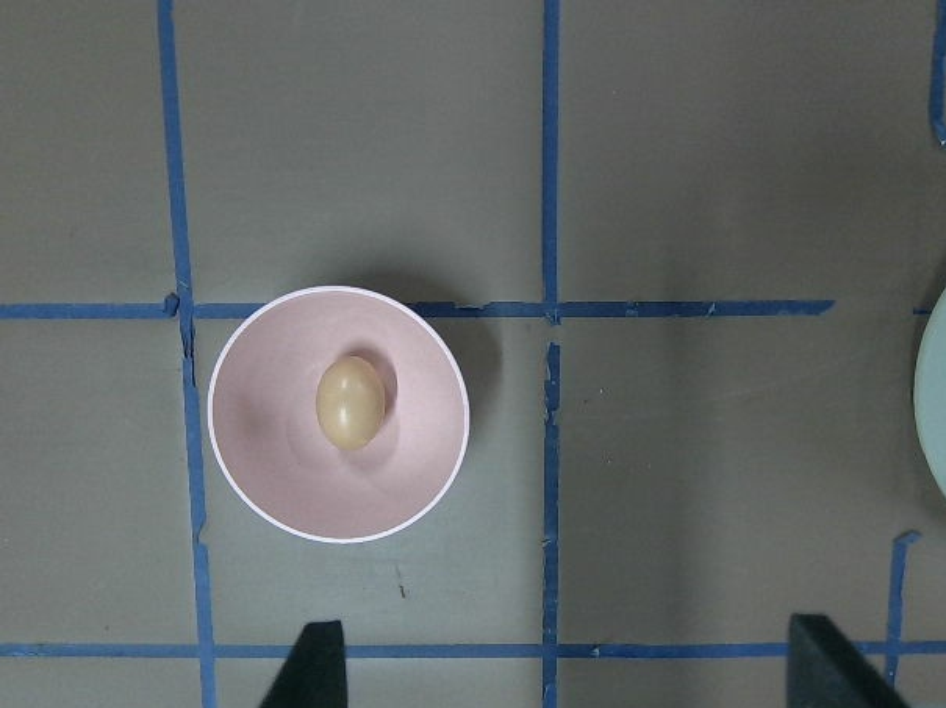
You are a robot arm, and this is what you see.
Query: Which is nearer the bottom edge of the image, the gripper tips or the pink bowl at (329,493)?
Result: The gripper tips
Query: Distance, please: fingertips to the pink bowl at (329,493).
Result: Approx. 12.7 inches
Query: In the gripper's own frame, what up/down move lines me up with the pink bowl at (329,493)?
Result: 1.9 inches down
